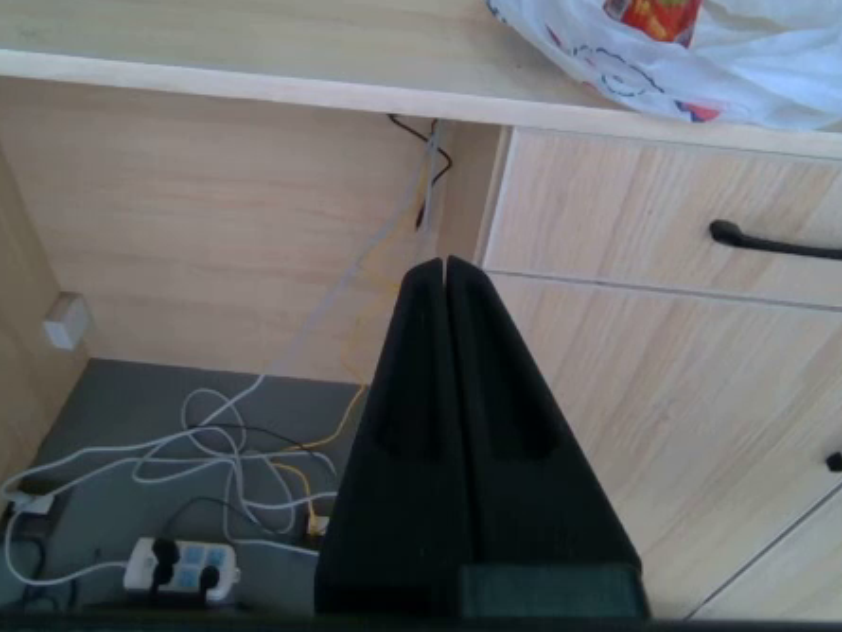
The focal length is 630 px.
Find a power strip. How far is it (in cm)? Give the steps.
Position in the image: (184, 561)
Opposite edges: (177, 592), (183, 542)
Apparent size = sqrt((183 - 177)^2 + (592 - 542)^2) = 50 px
Real size: about 8.0 cm
Distance from the camera = focal length * real size / apparent size = 630 * 8.0 / 50 = 100.8 cm
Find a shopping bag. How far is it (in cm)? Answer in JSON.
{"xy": [780, 55], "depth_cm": 35.1}
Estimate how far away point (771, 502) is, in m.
0.73
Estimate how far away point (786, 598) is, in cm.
90.5
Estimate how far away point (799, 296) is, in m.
0.51
